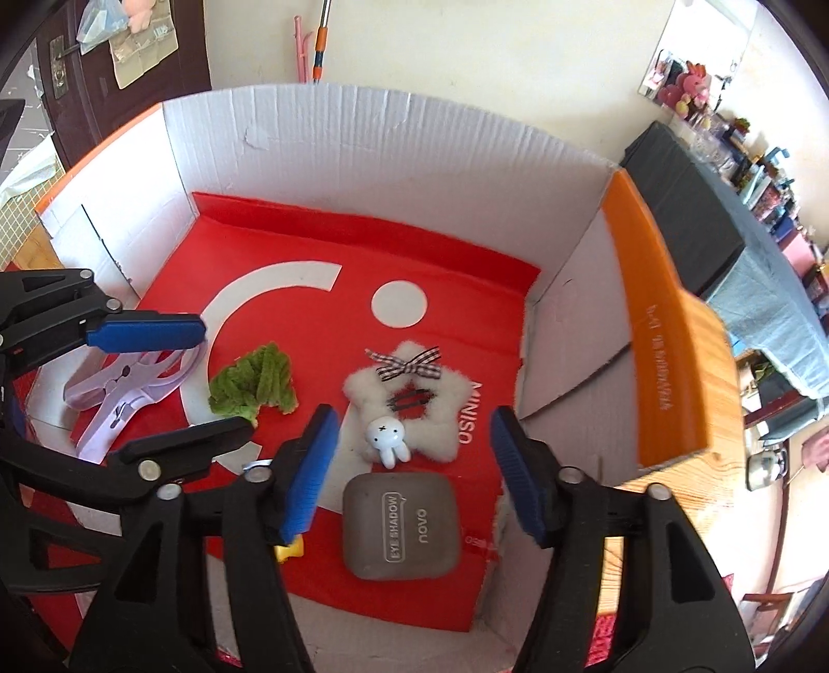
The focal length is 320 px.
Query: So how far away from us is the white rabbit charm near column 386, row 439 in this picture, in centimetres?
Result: 12.8 centimetres.
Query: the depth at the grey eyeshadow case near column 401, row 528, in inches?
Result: 4.2 inches.
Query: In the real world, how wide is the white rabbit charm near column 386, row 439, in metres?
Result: 0.015 metres.
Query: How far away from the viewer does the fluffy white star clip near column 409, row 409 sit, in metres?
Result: 0.147 metres.
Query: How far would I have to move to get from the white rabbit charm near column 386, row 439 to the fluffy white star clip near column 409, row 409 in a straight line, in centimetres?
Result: 2.3 centimetres.
